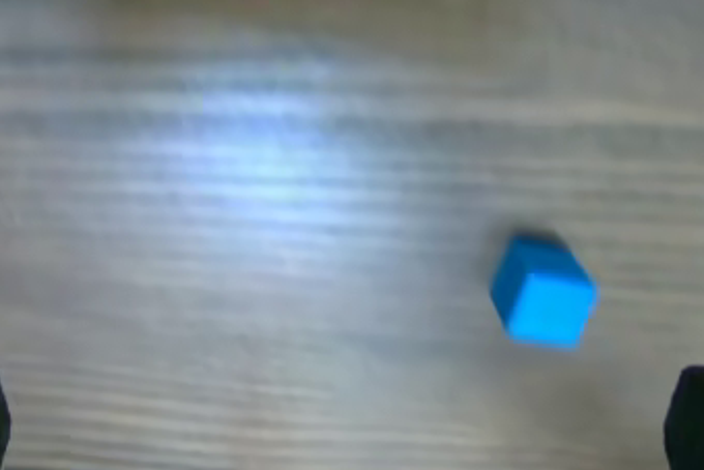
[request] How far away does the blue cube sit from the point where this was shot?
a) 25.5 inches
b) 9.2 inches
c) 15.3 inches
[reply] b) 9.2 inches
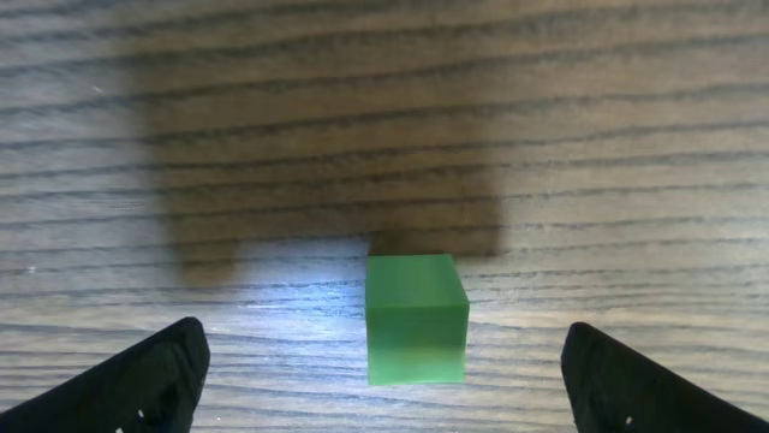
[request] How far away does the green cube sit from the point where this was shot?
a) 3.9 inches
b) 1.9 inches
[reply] a) 3.9 inches
